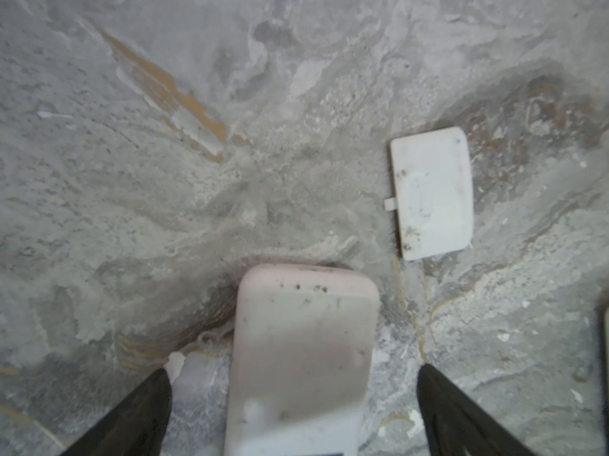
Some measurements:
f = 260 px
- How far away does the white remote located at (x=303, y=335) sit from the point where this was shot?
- Somewhere near 9.0 centimetres.
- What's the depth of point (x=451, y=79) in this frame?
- About 11.2 centimetres.
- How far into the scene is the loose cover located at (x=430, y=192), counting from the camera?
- The depth is 10.9 centimetres.
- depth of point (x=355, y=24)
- About 10.1 centimetres.
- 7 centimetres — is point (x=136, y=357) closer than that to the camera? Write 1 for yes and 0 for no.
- 0
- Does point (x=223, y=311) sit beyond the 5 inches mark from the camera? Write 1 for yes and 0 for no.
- 0
